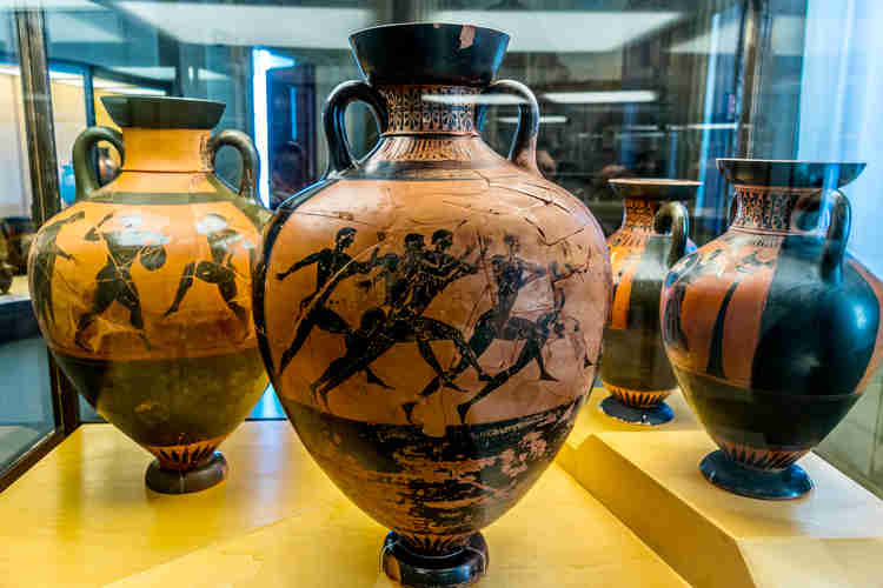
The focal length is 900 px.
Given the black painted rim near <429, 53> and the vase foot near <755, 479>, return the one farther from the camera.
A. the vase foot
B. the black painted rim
A
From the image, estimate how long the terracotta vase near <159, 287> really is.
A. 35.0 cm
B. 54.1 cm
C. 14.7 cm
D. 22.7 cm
B
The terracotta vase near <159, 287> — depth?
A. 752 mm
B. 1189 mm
B
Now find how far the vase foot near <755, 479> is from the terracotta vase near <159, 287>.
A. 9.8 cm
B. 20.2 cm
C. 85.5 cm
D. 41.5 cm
C
